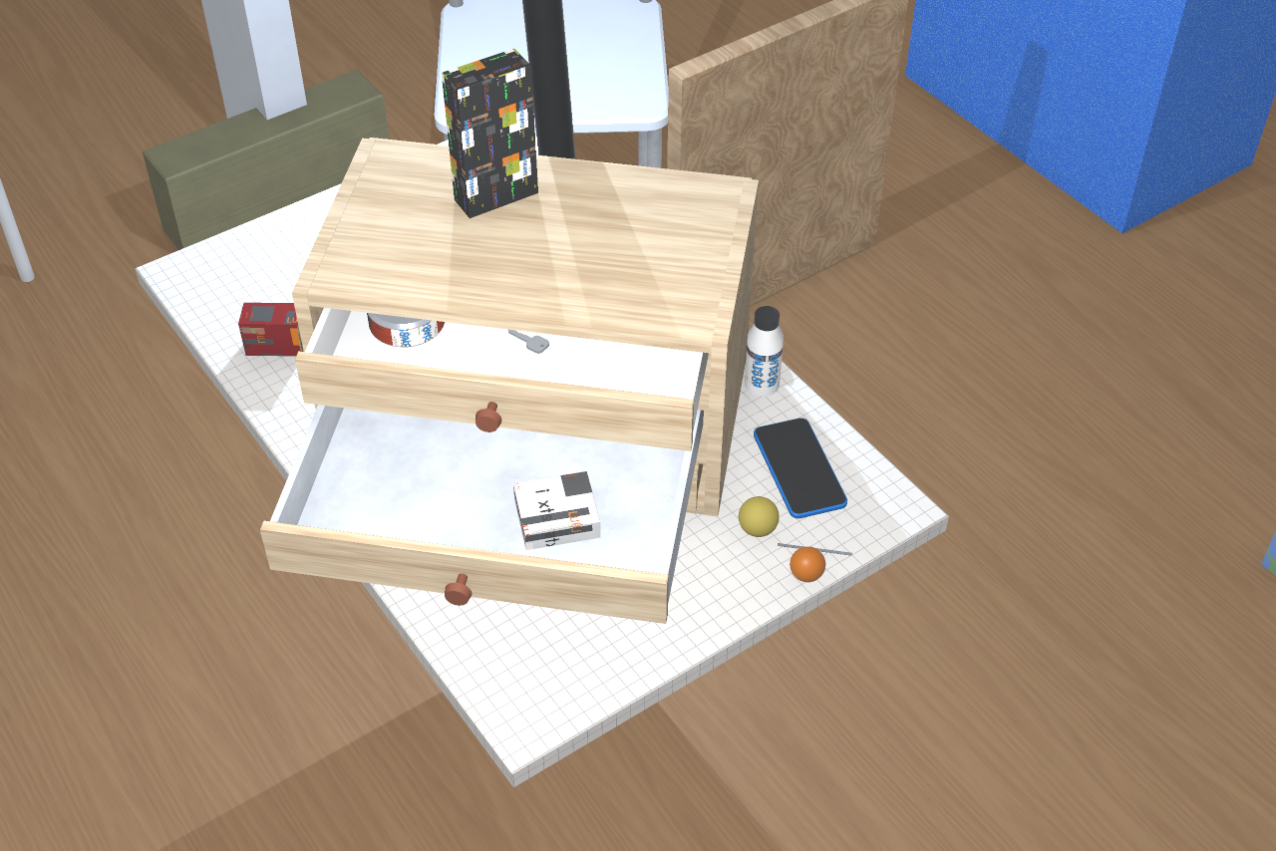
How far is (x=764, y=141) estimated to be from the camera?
314.6cm

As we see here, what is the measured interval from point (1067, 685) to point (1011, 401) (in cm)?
65.7

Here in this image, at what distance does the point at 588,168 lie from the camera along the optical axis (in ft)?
6.35

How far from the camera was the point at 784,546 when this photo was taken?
1910mm

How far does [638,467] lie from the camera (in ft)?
6.07

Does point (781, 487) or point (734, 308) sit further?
point (781, 487)

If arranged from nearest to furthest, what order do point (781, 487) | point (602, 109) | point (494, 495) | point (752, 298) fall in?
point (494, 495)
point (781, 487)
point (602, 109)
point (752, 298)

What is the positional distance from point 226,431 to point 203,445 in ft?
0.17

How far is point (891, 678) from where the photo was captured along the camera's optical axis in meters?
2.83

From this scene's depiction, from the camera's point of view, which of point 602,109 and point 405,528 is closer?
point 405,528

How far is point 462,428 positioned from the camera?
189.1 centimetres

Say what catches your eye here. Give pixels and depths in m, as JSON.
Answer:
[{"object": "phone", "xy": [799, 468], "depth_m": 1.981}, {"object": "box", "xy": [490, 132], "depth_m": 1.808}]

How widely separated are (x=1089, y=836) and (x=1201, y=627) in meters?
0.48

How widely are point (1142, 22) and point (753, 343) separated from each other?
1680mm

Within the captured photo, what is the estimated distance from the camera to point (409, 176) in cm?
192.5

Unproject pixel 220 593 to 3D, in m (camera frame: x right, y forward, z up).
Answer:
(-0.730, 2.951, -0.294)

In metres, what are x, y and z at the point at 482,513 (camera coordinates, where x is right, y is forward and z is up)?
(-0.166, 1.807, -0.094)

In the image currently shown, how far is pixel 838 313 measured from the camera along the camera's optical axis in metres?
3.44
